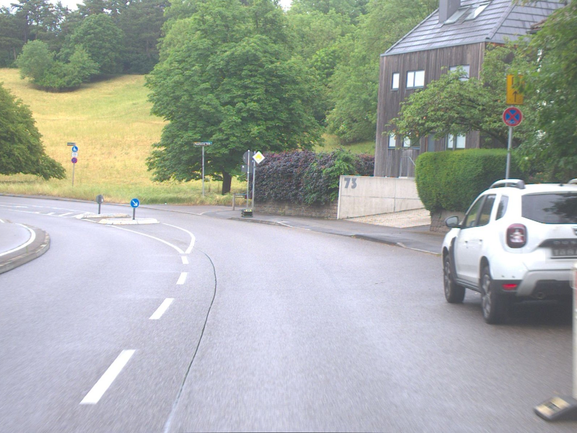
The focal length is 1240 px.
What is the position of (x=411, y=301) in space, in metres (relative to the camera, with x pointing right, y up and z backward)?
(1.72, -1.19, -17.32)

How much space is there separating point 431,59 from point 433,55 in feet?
0.61

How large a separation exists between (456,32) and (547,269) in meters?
44.9

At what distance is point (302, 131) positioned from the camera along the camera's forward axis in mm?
79972

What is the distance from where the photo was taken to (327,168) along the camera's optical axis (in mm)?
52862

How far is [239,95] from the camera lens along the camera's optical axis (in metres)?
78.1

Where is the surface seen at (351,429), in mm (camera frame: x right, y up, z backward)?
(411, -1384, -8082)

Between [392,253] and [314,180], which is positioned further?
[314,180]

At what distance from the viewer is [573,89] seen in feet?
81.8

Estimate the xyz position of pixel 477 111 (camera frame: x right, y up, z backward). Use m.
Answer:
(5.87, 3.24, -38.50)

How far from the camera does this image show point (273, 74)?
256 feet

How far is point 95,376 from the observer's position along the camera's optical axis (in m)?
10.2

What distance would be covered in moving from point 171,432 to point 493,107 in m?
31.0

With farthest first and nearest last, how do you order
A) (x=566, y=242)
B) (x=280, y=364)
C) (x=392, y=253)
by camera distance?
(x=392, y=253) > (x=566, y=242) > (x=280, y=364)

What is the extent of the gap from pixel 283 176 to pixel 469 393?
49.4 metres

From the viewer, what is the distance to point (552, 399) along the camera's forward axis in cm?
930

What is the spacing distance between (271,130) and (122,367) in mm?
67230

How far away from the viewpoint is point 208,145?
3073 inches

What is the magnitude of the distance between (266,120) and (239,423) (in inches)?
2754

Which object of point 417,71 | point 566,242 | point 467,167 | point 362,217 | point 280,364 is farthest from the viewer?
point 417,71

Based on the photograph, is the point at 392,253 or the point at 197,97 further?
the point at 197,97

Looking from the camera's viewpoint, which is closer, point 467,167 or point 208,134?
point 467,167

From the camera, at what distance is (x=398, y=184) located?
171 feet
